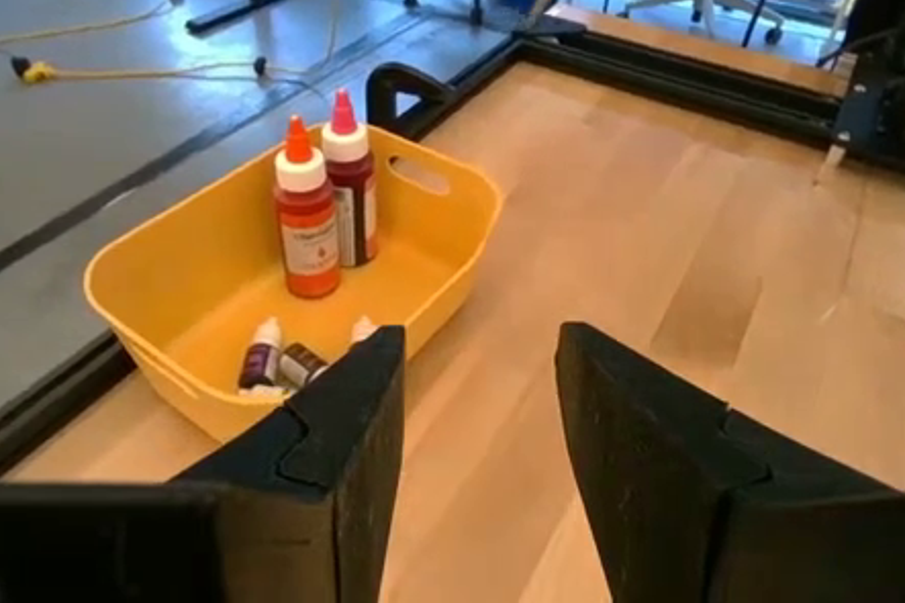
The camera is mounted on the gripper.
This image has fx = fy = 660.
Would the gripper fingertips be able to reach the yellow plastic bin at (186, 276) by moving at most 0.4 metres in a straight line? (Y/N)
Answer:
Y
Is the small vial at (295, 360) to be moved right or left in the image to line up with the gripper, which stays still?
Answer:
right
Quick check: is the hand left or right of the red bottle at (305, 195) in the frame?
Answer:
right
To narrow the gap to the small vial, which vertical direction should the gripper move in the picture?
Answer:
down
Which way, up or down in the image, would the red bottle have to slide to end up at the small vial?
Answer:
down
